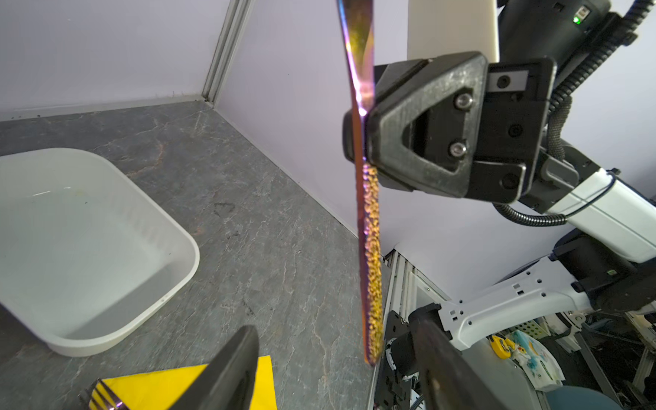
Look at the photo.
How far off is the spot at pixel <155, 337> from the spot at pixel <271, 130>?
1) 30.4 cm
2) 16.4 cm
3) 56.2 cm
3
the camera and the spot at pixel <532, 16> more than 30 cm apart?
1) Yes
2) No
2
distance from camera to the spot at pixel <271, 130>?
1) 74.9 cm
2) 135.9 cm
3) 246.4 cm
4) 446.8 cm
1
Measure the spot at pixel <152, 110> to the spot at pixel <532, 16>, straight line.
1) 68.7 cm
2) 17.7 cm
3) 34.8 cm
1
